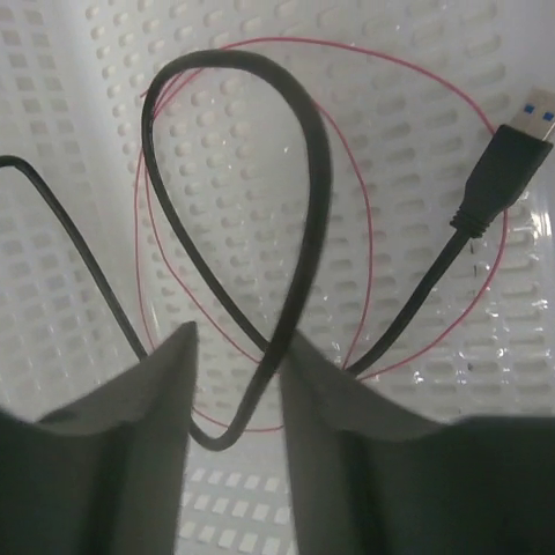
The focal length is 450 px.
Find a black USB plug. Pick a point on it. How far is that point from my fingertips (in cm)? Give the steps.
Where the fingertips would meet: at (234, 336), depth: about 14.9 cm
Black USB plug: at (518, 149), depth: about 14.3 cm
Ahead = object depth - fingertip depth = 14.3 - 14.9 = -0.6 cm
Right of the fingertips: about 9.1 cm
Down from the fingertips: about -6.0 cm
Total distance = sqrt(ahead^2 + right^2 + down^2) = sqrt((-0.6)^2 + 9.1^2 + (-6.0)^2) = 10.9 cm
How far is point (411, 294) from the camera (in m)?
0.180
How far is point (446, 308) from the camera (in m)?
0.175
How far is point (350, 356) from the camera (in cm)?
20.0
